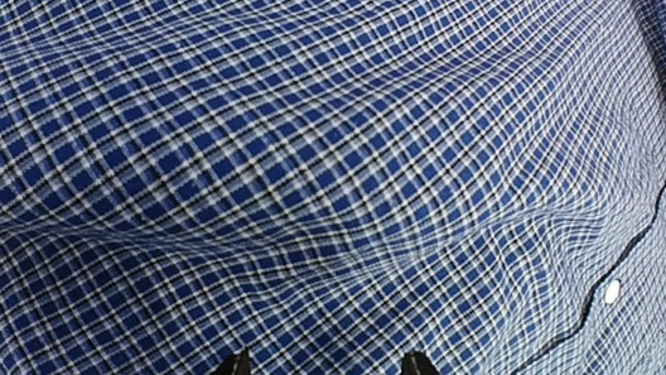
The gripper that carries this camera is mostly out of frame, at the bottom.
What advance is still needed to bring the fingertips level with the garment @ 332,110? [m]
0.038
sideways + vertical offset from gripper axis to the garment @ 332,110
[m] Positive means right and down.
[0.001, -0.052]
